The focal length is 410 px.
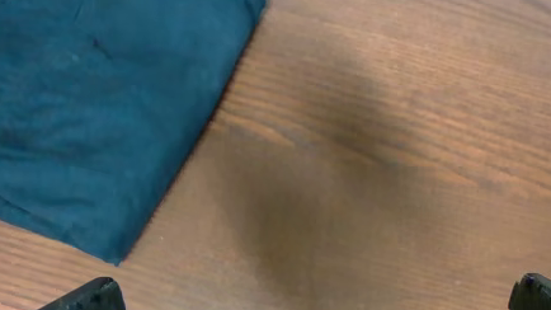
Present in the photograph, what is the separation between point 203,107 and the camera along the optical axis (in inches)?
13.14

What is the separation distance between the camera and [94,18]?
35.7 cm

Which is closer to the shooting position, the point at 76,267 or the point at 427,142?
the point at 76,267

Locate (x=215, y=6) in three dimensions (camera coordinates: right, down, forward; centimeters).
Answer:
(-5.0, -12.6, 35.7)

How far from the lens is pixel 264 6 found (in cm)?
41.3

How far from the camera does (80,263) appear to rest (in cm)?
31.4

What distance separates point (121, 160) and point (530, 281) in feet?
0.891

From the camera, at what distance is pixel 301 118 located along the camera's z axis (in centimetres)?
36.2

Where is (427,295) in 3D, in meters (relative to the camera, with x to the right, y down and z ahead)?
(0.115, 0.106, 0.301)

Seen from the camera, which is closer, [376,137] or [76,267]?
[76,267]

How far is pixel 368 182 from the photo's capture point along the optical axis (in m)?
0.338

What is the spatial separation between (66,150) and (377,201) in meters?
0.233

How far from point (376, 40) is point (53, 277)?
33.7 cm

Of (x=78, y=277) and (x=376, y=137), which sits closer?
(x=78, y=277)

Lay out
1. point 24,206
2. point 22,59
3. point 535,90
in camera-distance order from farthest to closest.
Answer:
point 535,90
point 22,59
point 24,206

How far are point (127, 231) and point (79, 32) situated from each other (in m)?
0.173

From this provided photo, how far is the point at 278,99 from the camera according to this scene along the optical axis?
0.370 m

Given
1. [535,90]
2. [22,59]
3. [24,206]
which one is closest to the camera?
[24,206]

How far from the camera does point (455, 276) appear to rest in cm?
30.6

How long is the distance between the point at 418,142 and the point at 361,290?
13.6 cm

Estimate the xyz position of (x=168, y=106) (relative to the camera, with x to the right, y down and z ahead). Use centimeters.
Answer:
(-8.0, -3.7, 32.2)

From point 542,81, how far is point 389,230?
0.224 meters

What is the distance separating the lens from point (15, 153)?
299mm
